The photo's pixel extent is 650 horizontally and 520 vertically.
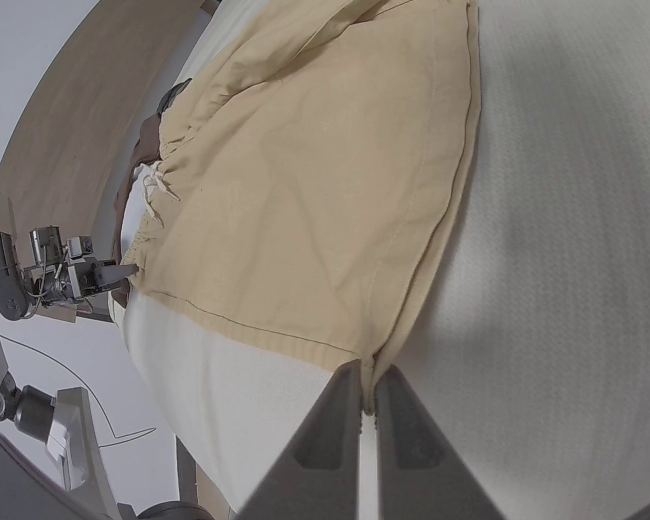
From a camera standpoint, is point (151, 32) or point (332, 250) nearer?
point (332, 250)

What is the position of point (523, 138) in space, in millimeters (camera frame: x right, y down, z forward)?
(75, -45, 80)

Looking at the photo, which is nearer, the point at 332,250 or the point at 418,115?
the point at 418,115

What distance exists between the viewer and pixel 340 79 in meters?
0.15

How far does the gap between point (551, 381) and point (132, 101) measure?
1.25m

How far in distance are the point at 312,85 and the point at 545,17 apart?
0.512 feet

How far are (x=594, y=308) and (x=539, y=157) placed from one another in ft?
0.19

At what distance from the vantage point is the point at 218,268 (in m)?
0.21

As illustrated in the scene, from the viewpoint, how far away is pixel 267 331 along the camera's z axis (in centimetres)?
16.2

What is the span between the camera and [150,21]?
2.532 ft

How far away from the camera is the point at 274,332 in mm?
157

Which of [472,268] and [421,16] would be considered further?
[421,16]

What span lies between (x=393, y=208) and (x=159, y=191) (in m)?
0.36

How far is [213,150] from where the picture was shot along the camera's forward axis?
10.14 inches

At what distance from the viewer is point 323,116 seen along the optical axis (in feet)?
0.52

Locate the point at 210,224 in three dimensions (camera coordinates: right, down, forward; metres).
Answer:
(-0.101, -0.029, 0.232)

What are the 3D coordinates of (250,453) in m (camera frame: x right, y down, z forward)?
(-0.053, 0.130, 0.164)

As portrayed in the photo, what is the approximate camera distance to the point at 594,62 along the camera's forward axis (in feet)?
0.18

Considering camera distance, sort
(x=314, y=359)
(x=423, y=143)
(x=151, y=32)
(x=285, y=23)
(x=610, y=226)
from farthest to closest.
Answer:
(x=151, y=32) → (x=285, y=23) → (x=314, y=359) → (x=423, y=143) → (x=610, y=226)

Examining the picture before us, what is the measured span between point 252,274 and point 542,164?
0.560 feet

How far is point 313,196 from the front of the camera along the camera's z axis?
15.1cm

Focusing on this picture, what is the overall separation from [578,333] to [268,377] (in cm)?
15.6

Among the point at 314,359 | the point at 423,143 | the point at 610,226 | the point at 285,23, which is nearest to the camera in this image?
the point at 610,226
